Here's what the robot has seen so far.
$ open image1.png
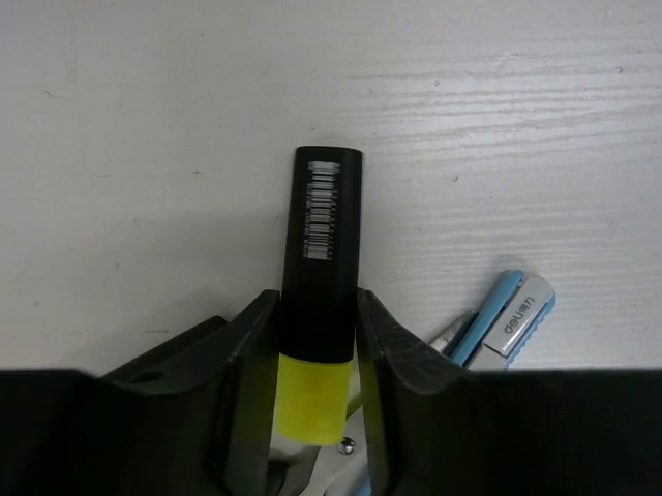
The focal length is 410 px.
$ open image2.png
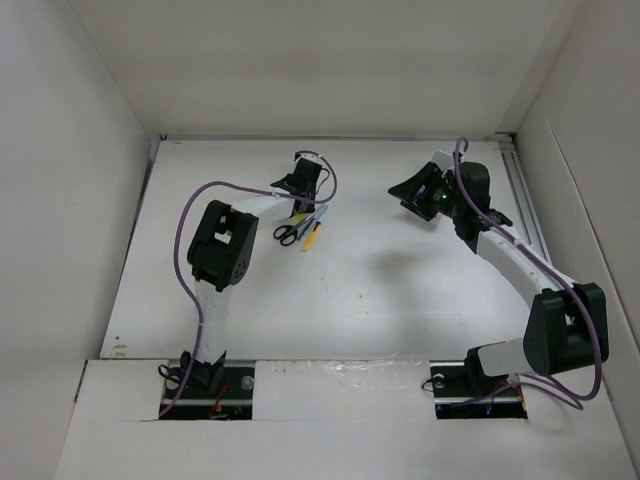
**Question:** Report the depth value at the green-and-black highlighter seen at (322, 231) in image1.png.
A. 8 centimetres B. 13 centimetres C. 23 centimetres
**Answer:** B

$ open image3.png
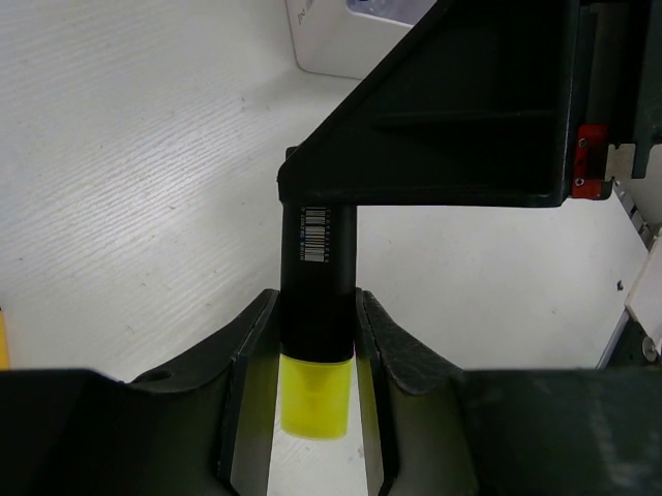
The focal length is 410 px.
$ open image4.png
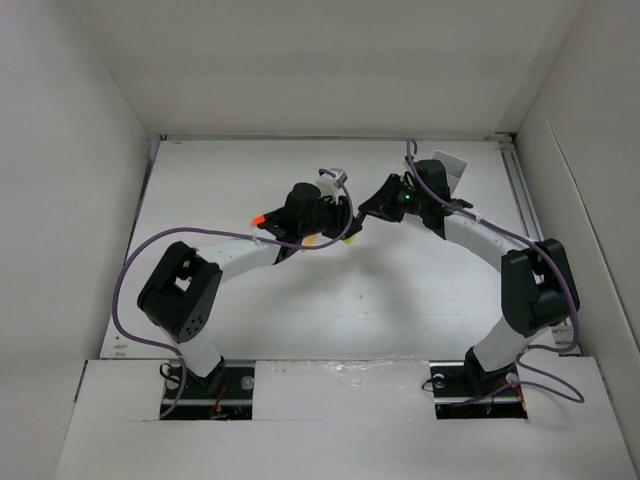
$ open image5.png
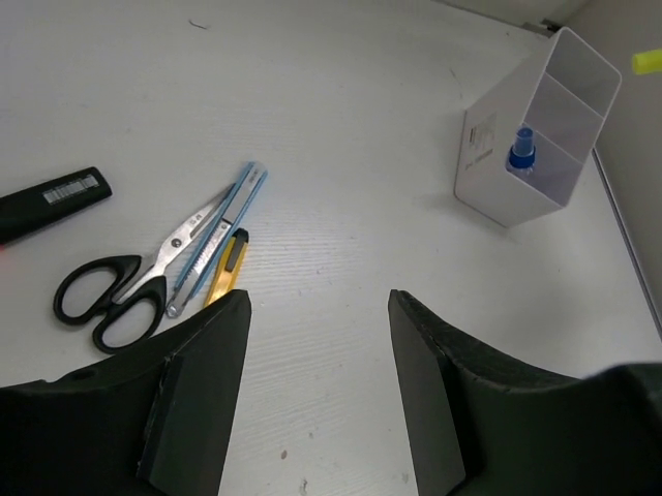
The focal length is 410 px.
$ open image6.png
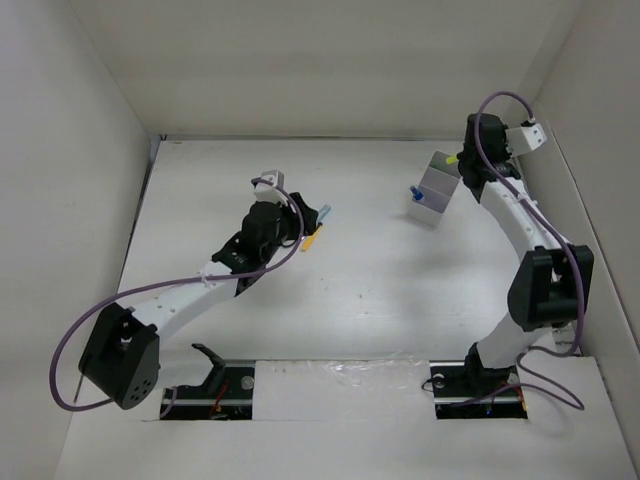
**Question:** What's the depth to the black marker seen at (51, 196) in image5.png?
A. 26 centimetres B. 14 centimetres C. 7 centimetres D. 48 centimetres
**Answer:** A

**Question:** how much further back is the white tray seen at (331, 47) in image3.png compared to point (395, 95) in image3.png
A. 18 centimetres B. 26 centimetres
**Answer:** A

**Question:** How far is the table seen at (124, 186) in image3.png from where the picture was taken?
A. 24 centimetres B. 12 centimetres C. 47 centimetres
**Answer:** A

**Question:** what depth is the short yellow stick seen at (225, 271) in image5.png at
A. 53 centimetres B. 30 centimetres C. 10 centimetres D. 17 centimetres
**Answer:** B

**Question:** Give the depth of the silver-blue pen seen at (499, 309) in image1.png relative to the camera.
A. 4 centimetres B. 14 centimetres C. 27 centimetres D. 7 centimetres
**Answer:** B

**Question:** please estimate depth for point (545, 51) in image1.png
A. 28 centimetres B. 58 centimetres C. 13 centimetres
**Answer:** C

